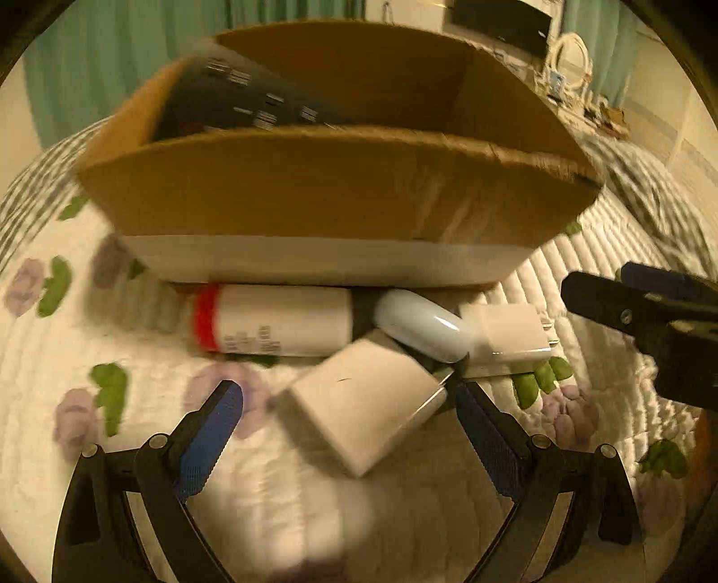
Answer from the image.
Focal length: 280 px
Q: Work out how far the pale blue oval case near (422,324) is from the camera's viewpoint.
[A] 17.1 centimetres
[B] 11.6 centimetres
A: [B] 11.6 centimetres
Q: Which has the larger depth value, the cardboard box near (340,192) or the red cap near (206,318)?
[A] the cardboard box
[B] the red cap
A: [B] the red cap
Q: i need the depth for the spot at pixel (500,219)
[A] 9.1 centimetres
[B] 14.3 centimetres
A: [A] 9.1 centimetres
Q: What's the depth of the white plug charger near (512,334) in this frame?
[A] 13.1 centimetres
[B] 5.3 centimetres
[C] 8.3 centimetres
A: [A] 13.1 centimetres
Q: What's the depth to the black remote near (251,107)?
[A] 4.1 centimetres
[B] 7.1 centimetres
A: [B] 7.1 centimetres
